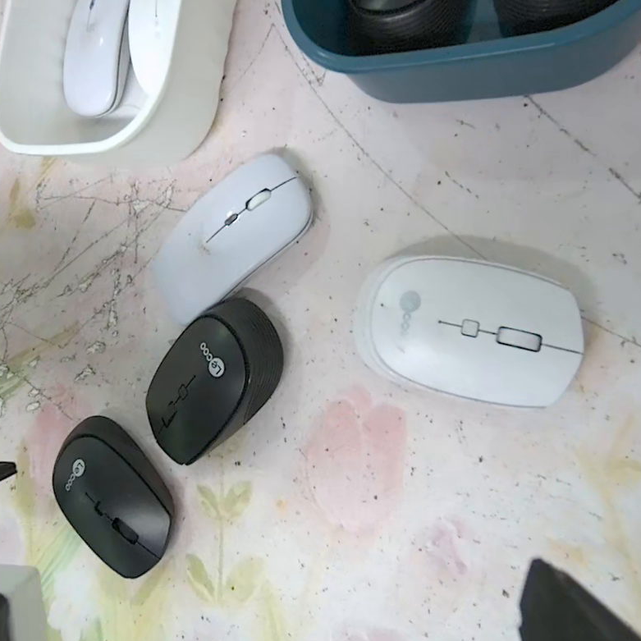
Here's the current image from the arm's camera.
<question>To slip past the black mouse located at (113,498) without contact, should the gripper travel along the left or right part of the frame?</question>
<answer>Right.</answer>
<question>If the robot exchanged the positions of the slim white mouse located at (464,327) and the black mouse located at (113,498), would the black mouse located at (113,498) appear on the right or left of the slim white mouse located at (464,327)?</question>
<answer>Right.</answer>
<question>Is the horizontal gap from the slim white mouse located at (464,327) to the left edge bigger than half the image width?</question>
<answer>Yes.</answer>
